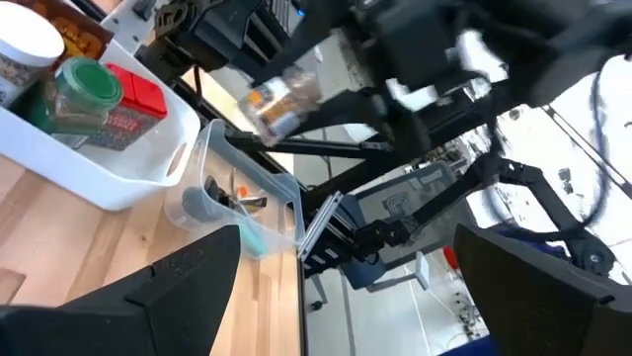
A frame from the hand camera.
1. how far ahead along the gripper direction is the white bin near <148, 148>
Give it in m. A rough figure will do.
The white bin near <148, 148>: 0.30 metres.
2. The white bin near <148, 148> on the left side of the tool?
yes
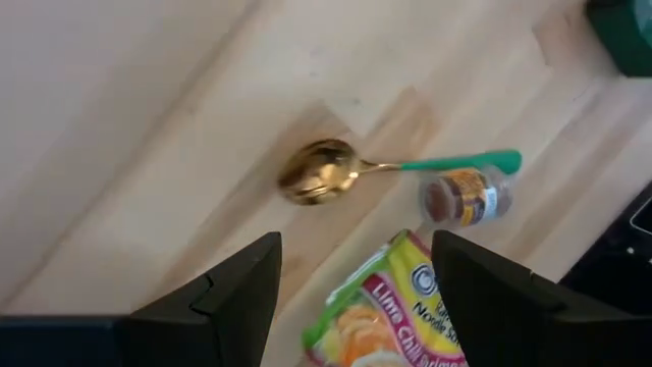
3. how far ahead along the gripper direction is the jar near <464, 196>
Give it in m. A rough figure will do.
The jar near <464, 196>: 0.11 metres.
4. The packet near <392, 305> on the left side of the tool?
no
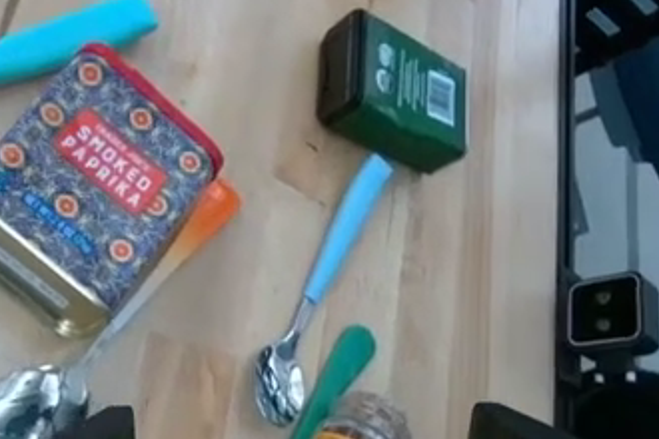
5. how far ahead along the gripper direction is the smoked paprika tin near <78, 180>
Give it in m. A rough figure will do.
The smoked paprika tin near <78, 180>: 0.12 metres.
6. The smoked paprika tin near <78, 180> on the left side of the tool?
yes
